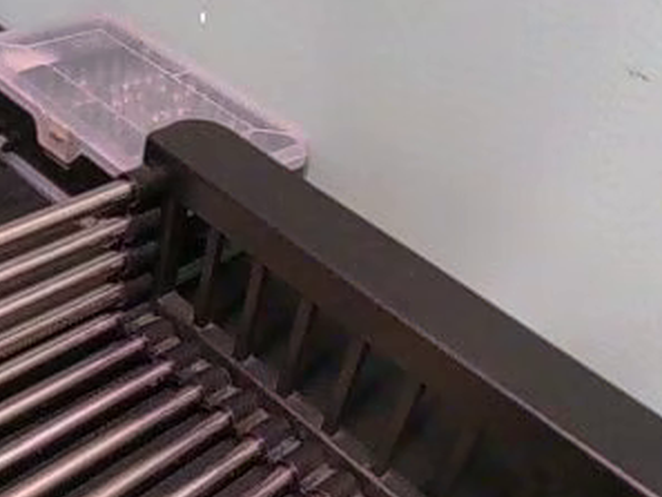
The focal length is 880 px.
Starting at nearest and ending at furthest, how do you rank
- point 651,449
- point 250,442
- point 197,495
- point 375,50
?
point 651,449
point 197,495
point 250,442
point 375,50

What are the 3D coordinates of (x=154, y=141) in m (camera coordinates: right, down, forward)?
(-0.064, -0.038, 0.314)

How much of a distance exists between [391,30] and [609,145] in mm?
101

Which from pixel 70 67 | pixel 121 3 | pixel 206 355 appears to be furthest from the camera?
pixel 121 3

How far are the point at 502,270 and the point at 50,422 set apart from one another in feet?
0.629

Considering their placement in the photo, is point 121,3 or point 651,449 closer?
point 651,449

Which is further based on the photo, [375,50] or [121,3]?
[121,3]

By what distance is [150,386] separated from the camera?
12.63 inches

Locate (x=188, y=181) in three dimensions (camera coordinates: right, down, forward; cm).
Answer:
(-5.1, -2.3, 30.9)

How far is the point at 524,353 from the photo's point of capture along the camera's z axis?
0.860 ft

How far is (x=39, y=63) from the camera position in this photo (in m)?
0.417

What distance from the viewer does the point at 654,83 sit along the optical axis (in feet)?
1.009

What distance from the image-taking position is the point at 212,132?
1.067 ft

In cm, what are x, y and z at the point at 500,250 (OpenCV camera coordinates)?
(6.8, 0.1, 37.0)

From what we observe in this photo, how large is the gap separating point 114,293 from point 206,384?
0.167ft

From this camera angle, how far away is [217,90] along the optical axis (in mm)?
435

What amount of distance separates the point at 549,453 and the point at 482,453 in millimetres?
29

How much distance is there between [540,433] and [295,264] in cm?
9.2

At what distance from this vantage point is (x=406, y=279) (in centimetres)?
27.9

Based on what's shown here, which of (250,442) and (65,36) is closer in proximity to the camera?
(250,442)

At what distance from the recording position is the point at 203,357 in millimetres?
336

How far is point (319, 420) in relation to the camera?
0.314 meters

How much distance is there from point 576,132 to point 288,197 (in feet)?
0.359
